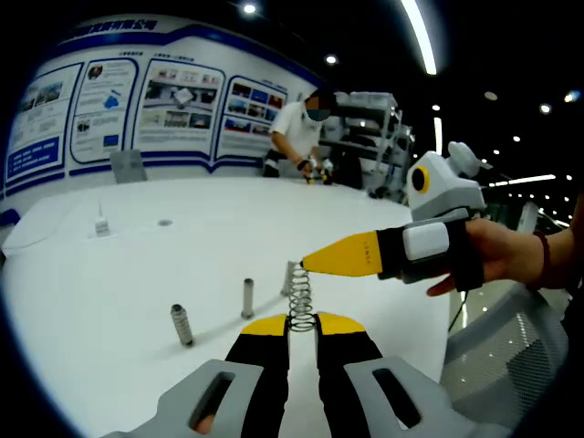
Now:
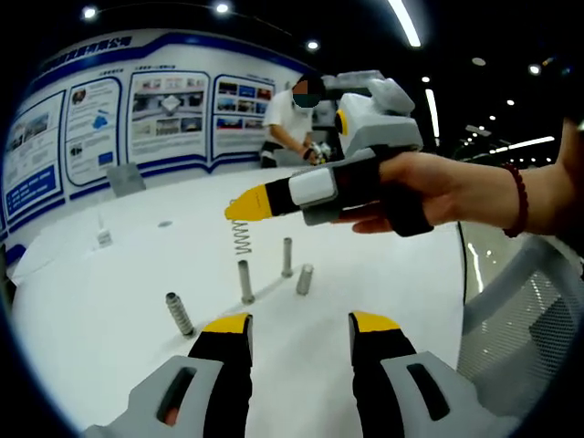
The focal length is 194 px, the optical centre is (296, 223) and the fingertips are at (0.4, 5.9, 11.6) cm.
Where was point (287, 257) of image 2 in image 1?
[289, 279]
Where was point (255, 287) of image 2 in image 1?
[255, 304]
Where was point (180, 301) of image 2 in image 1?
[185, 314]
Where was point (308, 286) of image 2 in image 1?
[306, 306]
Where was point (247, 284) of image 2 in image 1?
[250, 300]
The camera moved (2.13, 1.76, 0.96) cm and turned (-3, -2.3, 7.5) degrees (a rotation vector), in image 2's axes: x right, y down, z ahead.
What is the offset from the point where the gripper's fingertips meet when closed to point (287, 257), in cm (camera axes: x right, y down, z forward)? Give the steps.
In image 1: (289, 279)
Lens distortion: small
With the camera's turn undone = (289, 279) rotated by (3, 2.3, -7.5) degrees = (303, 268)
Disparity in x = 303 - 287 = 16 px
Pixels from centre = 303 - 296 = 7 px
Depth = (focal length * move right - pixels from centre * move ahead) / disparity = (194 * 2.13 - 7 * 0.96) / 16 = (413.22 - 6.72) / 16 = 406.5 / 16 = 25.4 cm
Right of the camera = (x - centre x) * depth / focal length = (287 - 296) * 25.4 / 194 = -1.2 cm
Down from the camera = (y - centre y) * depth / focal length = (257 - 223) * 25.4 / 194 = 4.5 cm
Offset = (right, down, depth) - fingertips = (-1.2, 4.5, 25.4) - (0.4, 5.9, 11.6) = (-1.6, -1.4, 13.8) cm
If I closed now, would that point be between the fingertips? no
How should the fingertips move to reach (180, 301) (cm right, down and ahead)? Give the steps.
In image 1: (185, 314)
Lens distortion: too large to triangulate
Depth by eye: about 14.8 cm
Right of the camera: about -11.0 cm
Down from the camera: about 7.4 cm
Offset = (right, down, depth) - fingertips = (-11.0, 7.4, 14.8) - (0.4, 5.9, 11.6) = (-11.4, 1.5, 3.2) cm
If I closed now, would that point be between the fingertips? no
